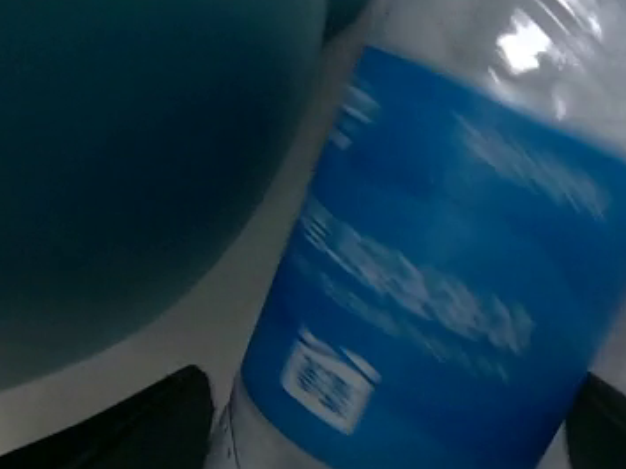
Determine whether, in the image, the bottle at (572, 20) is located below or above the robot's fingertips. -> In the image, the bottle at (572, 20) is above the robot's fingertips.
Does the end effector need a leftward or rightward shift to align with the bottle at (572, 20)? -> Measured against the claw, the bottle at (572, 20) lies right.
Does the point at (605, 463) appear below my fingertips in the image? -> Yes.
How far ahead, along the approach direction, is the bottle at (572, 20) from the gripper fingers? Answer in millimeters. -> The approach depth from the fingertips to the bottle at (572, 20) is about 30 mm.
